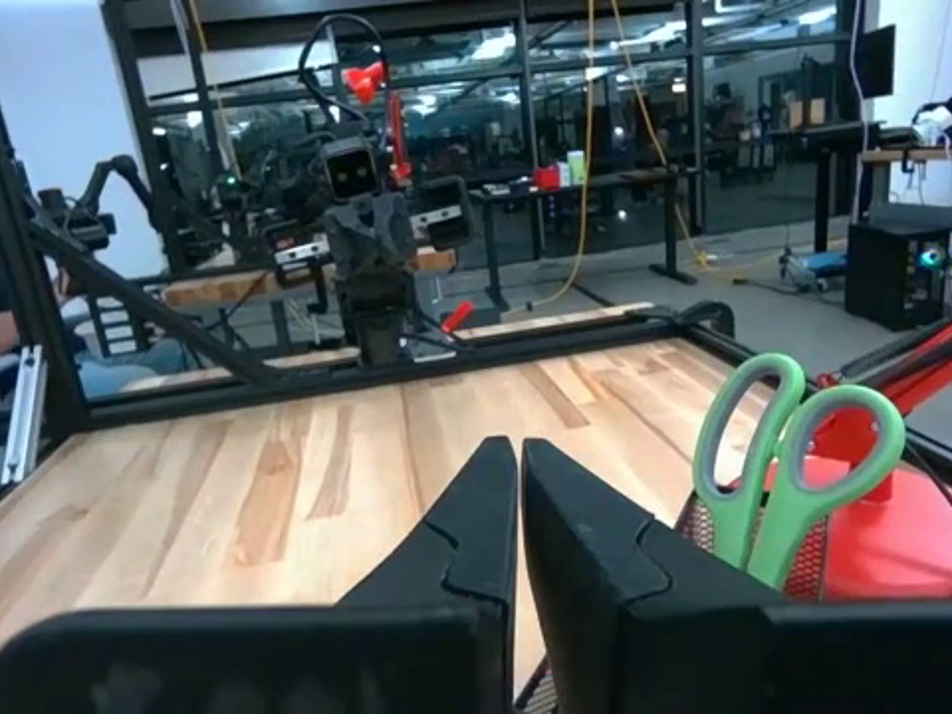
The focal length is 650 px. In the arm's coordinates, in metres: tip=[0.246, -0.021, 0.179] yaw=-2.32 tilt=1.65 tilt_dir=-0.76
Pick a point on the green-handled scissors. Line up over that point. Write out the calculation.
Green-handled scissors: pixel (788, 461)
Where the gripper would land: below the picture
Gap right in the picture ≈ 0.109 m
Gap up in the picture ≈ 0.133 m
Picture right, in the arm's axes = (cos(yaw), sin(yaw)) = (cos(-2.32), sin(-2.32)) = (-0.681, -0.732)
Picture up, in the arm's axes = (-sin(yaw), cos(yaw)) = (0.732, -0.681)
Move = gap right × picture right + gap up × picture up = 0.109 × (-0.681, -0.732) + 0.133 × (0.732, -0.681) = (0.023, -0.170) m
New position = tip + move = (0.246, -0.021) + (0.023, -0.170) = (0.269, -0.191) m
Length of the move = √(0.023² + (-0.170)²) = 0.172 m
Lined up before moving (within 0.02 m)? 0.172 ≥ 0.02, so no
